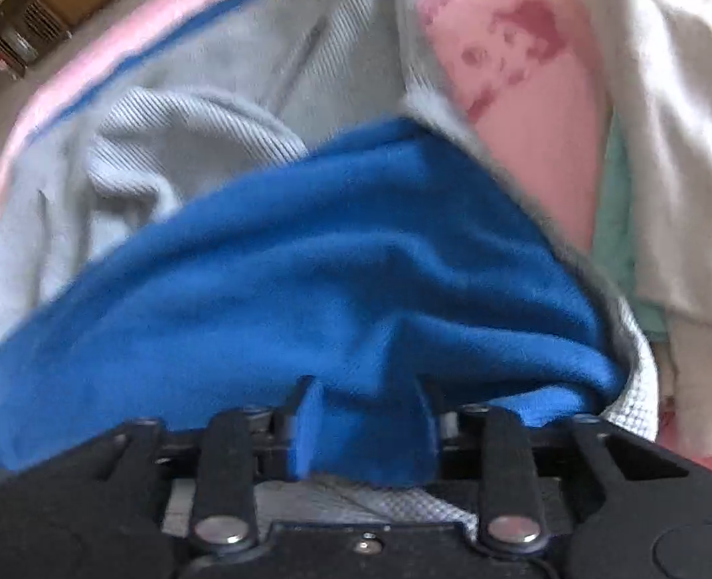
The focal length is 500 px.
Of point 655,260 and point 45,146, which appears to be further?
point 45,146

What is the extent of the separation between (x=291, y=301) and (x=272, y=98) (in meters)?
0.136

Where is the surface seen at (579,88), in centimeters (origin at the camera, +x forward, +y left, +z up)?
(19.6, -10.1, 9.0)

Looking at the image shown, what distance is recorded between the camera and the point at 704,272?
0.119 meters

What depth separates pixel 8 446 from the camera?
23.9cm

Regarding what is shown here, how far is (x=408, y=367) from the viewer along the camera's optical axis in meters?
0.167

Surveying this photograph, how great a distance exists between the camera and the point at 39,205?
36.2cm

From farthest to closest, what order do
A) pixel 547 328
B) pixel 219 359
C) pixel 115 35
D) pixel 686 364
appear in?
pixel 115 35 > pixel 219 359 > pixel 547 328 > pixel 686 364

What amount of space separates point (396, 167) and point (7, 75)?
10.293 feet

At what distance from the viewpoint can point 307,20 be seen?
0.940 ft

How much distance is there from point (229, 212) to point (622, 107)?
0.524 ft

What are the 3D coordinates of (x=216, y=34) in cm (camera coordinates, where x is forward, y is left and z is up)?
(32.6, 10.5, 18.8)

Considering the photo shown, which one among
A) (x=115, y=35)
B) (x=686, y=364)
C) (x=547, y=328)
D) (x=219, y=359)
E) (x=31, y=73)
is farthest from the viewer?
(x=31, y=73)

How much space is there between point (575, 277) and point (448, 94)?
10.5cm

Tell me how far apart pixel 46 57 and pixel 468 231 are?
2.587 metres

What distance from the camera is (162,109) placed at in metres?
0.258

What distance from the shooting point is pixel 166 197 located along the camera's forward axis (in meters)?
0.252

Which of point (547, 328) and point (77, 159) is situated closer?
point (547, 328)

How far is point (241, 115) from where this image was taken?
0.811 ft

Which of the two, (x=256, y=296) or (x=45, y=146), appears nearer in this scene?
(x=256, y=296)

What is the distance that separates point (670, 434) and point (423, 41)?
0.208 meters

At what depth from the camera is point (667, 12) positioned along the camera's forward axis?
131 mm

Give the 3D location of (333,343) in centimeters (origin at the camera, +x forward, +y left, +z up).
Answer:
(18.4, 0.8, -2.0)
